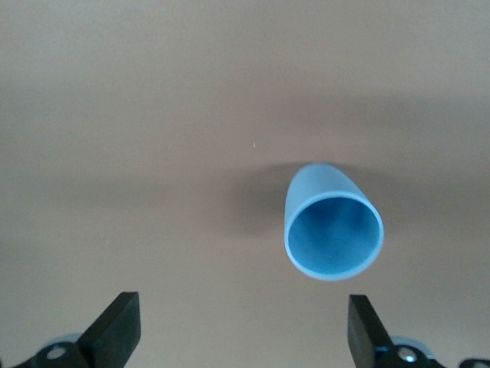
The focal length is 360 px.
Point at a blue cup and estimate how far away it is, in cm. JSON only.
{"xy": [335, 232], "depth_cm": 34.5}
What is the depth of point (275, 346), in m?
0.459
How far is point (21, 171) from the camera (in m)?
0.368
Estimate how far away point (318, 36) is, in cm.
32.5
